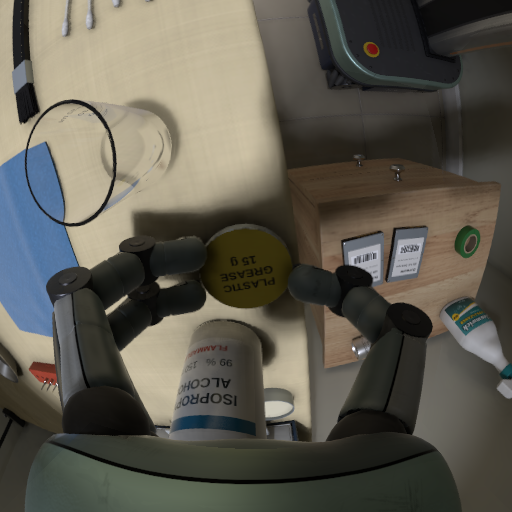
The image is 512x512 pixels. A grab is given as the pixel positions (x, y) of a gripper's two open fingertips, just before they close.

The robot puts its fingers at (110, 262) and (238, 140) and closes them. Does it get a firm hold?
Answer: No

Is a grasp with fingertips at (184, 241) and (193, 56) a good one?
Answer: No

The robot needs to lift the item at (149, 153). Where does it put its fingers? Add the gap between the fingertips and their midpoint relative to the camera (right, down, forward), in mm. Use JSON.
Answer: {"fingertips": [[104, 81], [121, 225]], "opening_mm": 65, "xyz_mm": [-61, -42, 84]}

